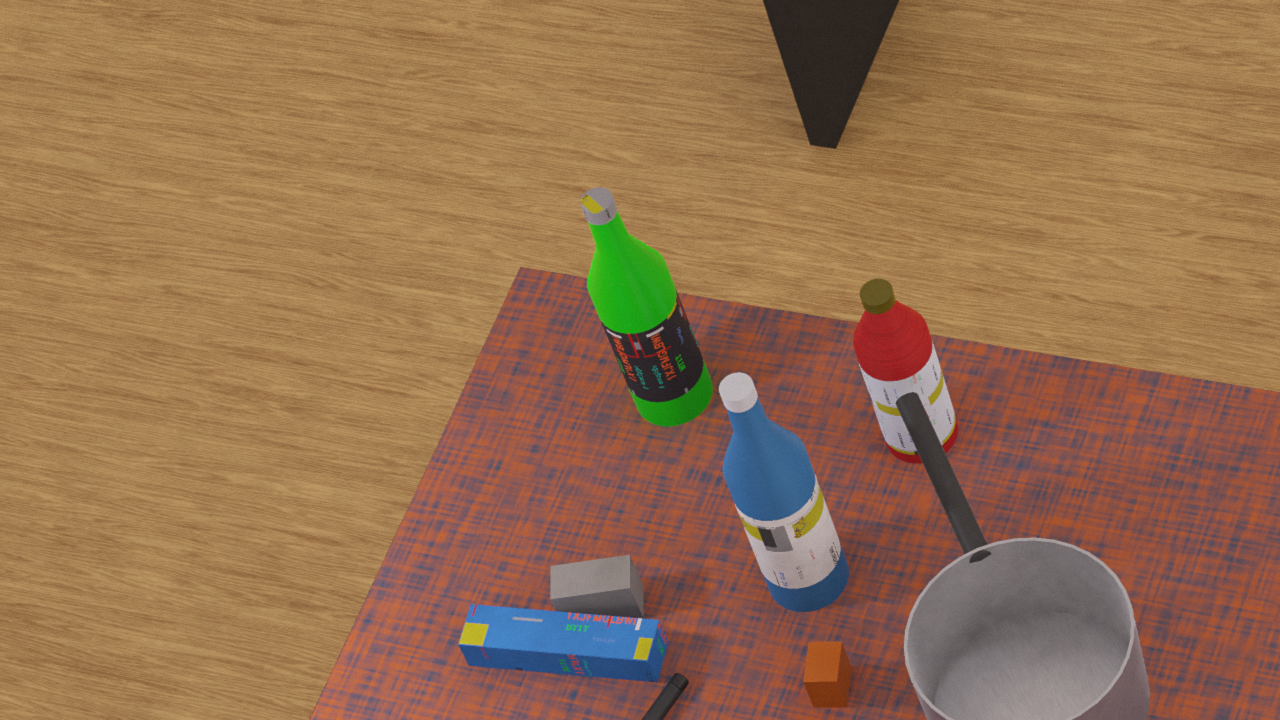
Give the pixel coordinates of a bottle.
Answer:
(780, 504)

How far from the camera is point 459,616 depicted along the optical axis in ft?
12.375

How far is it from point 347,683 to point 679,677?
32.4 cm

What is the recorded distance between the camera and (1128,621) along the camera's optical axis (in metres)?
3.516

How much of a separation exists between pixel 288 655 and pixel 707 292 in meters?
0.699

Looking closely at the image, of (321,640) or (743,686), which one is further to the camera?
(321,640)

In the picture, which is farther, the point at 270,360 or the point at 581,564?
the point at 270,360

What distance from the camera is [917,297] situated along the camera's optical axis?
5.003 metres

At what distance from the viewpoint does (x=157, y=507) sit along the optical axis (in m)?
5.097

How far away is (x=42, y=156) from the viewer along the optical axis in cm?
550.7

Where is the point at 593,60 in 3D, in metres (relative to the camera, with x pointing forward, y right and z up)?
(5.367, -0.062, 0.397)

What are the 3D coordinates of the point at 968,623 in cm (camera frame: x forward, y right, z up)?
(360.0, 29.2, -23.4)

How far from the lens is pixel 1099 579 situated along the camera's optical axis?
3.524 m

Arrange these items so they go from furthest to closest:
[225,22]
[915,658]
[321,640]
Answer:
1. [225,22]
2. [321,640]
3. [915,658]

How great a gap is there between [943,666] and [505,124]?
6.193 ft

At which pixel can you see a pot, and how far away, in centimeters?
(1018,621), 361.6 centimeters

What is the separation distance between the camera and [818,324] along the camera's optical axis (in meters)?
3.873

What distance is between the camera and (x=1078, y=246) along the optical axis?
4.990 m

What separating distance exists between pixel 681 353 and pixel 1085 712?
22.75 inches
